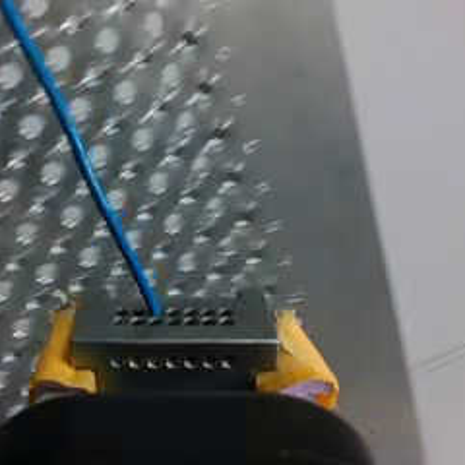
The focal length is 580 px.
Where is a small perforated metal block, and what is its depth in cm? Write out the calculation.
Position in the image: (196, 349)
Edges: (72, 342), (275, 339)
Size in pixels = sqrt((275 - 72)^2 + (342 - 339)^2) = 203 px
Actual size ≈ 4.0 cm
Distance = focal length * actual size / size in pixels = 580 * 4.0 / 203 = 11.4 cm
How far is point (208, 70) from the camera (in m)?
0.23
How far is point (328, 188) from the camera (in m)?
0.27
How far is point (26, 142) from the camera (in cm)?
22.9
